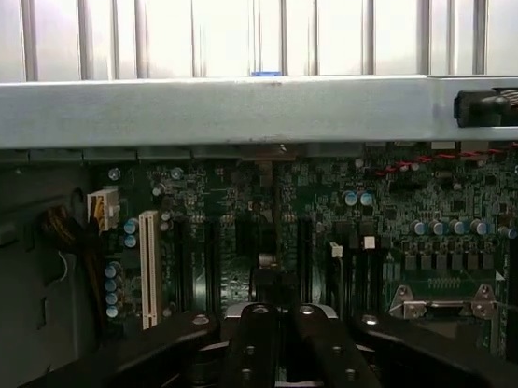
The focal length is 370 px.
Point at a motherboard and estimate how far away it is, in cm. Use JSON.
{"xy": [399, 228], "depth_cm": 24.5}
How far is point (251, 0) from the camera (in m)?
0.256
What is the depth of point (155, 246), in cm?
23.6
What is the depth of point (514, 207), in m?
0.244
